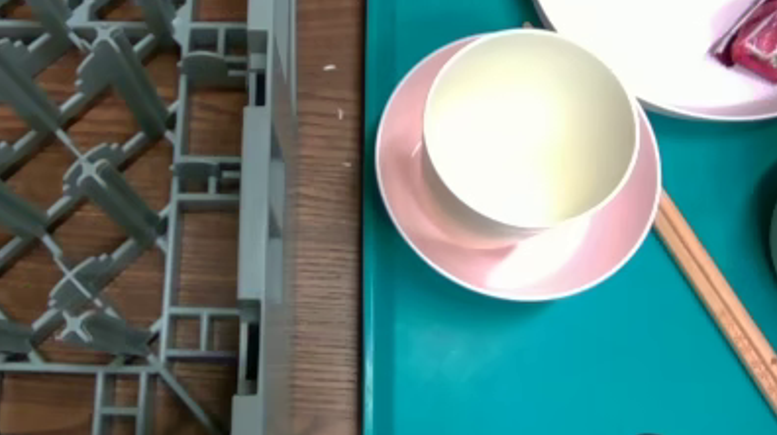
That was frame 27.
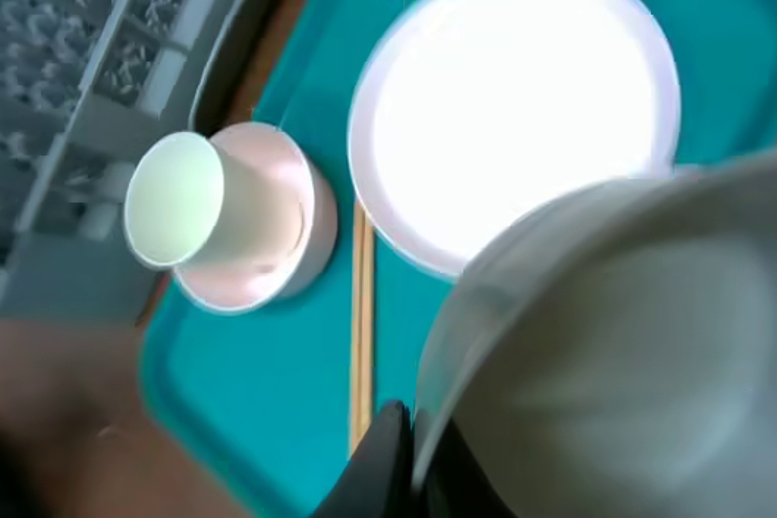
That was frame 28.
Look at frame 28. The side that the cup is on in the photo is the left.
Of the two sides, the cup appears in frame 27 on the right.
